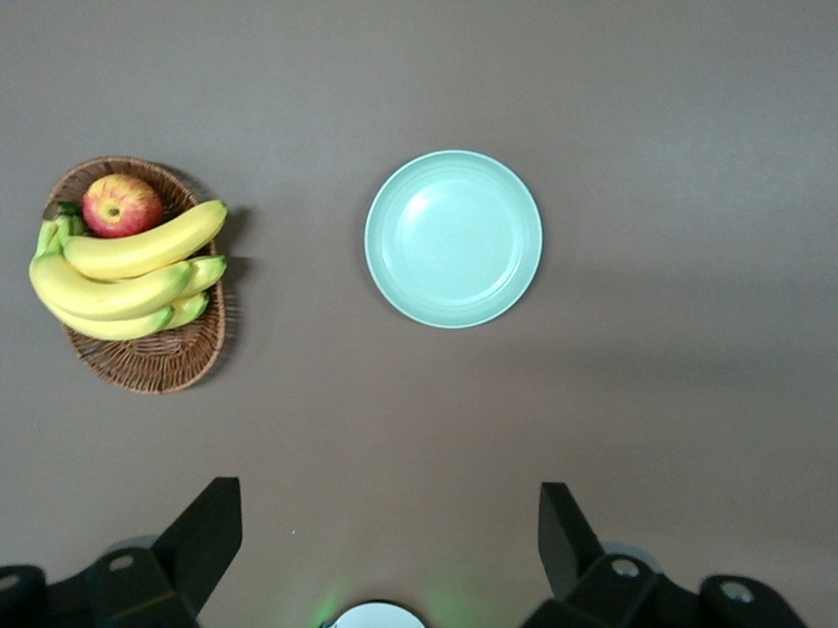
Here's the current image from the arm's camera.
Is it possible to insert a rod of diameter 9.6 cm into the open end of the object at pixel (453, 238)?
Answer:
yes
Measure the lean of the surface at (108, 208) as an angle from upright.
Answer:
84 degrees
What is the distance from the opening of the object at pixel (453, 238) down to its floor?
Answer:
2.1 cm
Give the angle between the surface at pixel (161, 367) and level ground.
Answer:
29 degrees
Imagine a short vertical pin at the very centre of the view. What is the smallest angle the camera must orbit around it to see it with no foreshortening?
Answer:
77 degrees
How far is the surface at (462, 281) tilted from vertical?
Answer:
84 degrees
